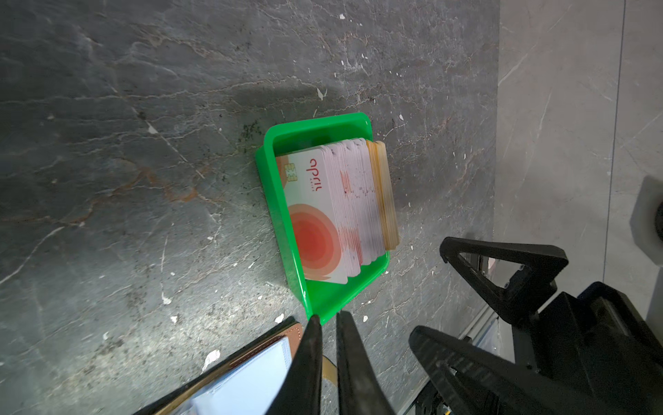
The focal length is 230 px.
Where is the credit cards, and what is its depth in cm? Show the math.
Location: (323, 222)
Edges: (328, 144), (359, 271)
Size in the image = sqrt((359 - 328)^2 + (271 - 144)^2) = 131 px
True size: about 8.9 cm
Depth = focal length * true size / size in the image = 230 * 8.9 / 131 = 15.6 cm
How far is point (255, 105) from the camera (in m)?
0.168
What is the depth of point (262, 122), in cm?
17.2
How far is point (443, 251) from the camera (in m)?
0.200
